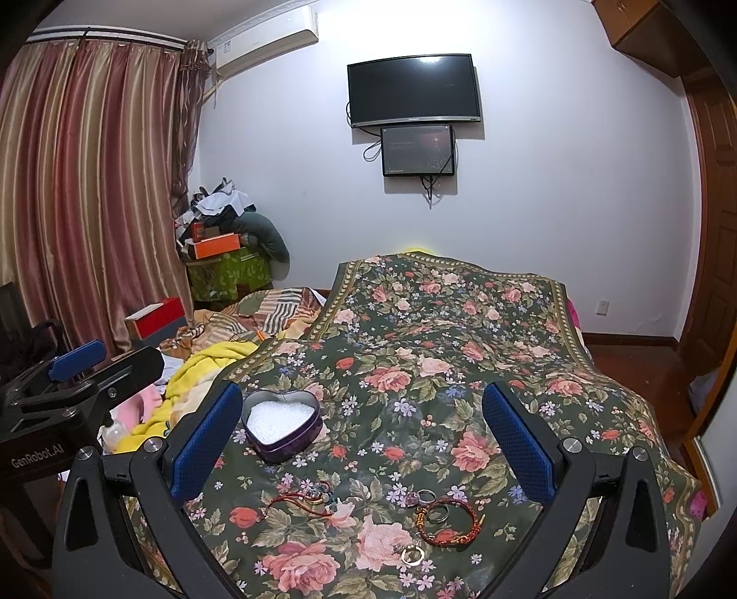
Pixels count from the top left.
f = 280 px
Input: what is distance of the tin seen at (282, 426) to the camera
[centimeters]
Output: 30.5 cm
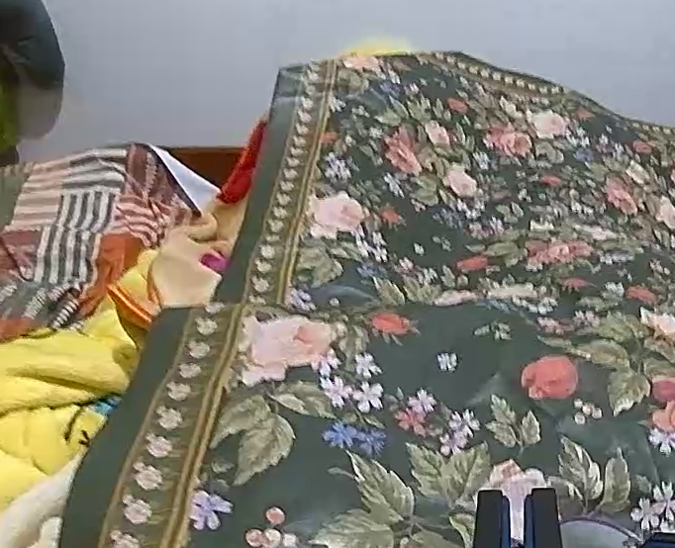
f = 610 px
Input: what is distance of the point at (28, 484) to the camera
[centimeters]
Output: 29.4 cm
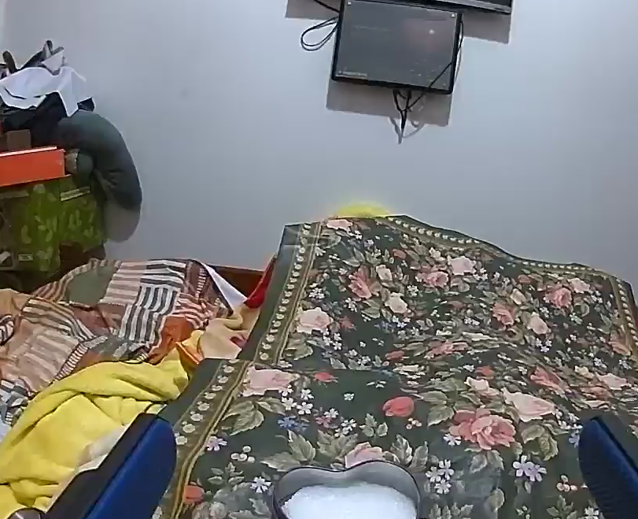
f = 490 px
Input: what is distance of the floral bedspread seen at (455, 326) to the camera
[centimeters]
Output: 74.6 cm
